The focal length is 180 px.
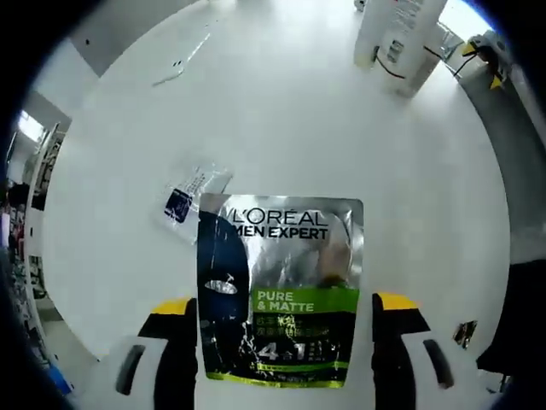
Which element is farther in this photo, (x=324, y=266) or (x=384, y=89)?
(x=384, y=89)

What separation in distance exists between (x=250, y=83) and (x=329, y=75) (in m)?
0.090

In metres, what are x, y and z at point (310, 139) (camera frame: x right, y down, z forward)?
(0.024, -0.064, 0.139)

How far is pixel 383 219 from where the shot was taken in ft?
0.414

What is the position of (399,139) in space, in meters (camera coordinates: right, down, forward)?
(0.116, -0.076, 0.138)

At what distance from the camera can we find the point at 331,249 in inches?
4.66

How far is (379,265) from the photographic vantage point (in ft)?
0.395

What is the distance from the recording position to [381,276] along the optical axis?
11.9cm

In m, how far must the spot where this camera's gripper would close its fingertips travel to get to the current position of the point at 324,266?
0.037

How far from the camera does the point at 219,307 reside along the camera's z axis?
11.2cm

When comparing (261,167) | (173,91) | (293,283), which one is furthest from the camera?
(173,91)

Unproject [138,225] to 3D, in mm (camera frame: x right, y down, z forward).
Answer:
(-135, 8, 131)

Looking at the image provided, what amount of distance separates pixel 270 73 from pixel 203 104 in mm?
81

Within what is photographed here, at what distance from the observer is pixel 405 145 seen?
0.449 feet

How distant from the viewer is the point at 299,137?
0.457 ft

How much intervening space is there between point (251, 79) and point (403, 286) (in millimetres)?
251

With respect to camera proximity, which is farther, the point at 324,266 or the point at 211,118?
the point at 211,118

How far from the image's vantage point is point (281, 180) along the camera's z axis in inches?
5.25

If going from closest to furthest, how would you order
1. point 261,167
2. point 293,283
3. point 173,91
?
point 293,283 < point 261,167 < point 173,91

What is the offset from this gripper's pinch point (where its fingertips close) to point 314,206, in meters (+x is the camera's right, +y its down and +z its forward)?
(0.025, -0.058, 0.001)

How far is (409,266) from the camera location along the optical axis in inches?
4.68

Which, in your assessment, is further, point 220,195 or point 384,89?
point 384,89

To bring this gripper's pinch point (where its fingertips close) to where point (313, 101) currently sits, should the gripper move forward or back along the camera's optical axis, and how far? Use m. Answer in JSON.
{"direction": "forward", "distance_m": 0.022}

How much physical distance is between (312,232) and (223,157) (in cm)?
9.3

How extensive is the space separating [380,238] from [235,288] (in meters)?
0.113

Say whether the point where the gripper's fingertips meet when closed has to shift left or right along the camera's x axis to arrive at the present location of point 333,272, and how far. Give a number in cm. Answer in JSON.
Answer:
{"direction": "right", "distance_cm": 3.8}

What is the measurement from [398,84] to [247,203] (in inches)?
9.71
